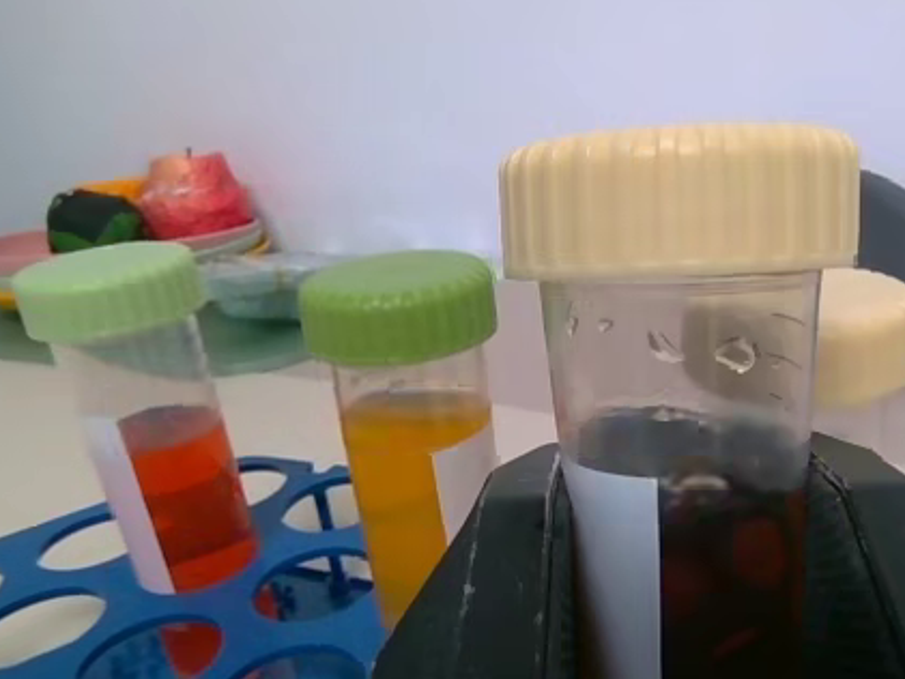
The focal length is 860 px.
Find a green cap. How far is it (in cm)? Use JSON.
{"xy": [415, 304], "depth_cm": 14.4}
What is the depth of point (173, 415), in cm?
18.5
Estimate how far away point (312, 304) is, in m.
0.145
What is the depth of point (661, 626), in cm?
7.6
